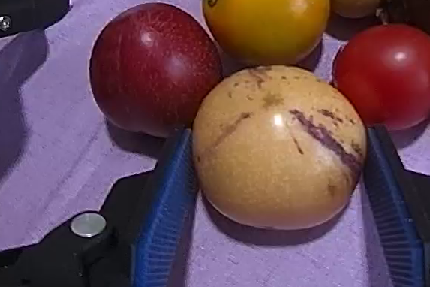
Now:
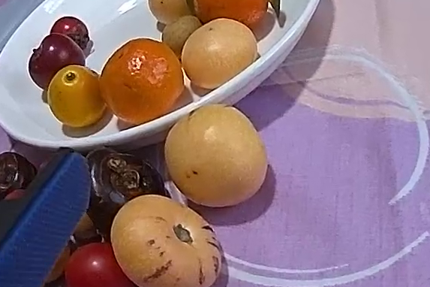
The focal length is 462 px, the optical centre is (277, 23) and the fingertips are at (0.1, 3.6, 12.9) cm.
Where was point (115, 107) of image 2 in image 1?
out of view
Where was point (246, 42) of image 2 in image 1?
out of view
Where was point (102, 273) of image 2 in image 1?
[416, 72]
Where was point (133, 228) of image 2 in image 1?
out of view
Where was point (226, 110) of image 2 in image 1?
out of view
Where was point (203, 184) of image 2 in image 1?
out of view
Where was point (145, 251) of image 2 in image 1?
out of view
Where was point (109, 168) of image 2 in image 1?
out of view
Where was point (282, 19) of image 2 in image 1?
out of view
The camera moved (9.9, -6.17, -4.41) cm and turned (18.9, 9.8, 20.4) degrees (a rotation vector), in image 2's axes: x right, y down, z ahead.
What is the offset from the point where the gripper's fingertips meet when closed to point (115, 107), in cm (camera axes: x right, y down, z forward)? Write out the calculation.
Same point in image 1: out of view, so can't triangulate
Depth ≈ 24.0 cm
Right of the camera ≈ -8.9 cm
Down from the camera ≈ 4.6 cm
From the fingertips = (right, down, depth) − fingertips = (-8.9, 4.6, 24.0) − (0.1, 3.6, 12.9) = (-9.0, 1.0, 11.1) cm
If I closed now, would that point be between the fingertips? no
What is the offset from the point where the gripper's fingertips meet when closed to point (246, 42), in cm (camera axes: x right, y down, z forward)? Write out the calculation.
Same point in image 1: out of view, so can't triangulate
Depth ≈ 25.9 cm
Right of the camera = (x − centre x) × depth / focal length = (246 − 277) × 25.9 / 462 = -1.7 cm
Down from the camera = (y − centre y) × depth / focal length = (42 − 23) × 25.9 / 462 = 1.1 cm
From the fingertips = (right, down, depth) − fingertips = (-1.7, 1.1, 25.9) − (0.1, 3.6, 12.9) = (-1.8, -2.5, 13.0) cm
If I closed now, would that point be between the fingertips? no
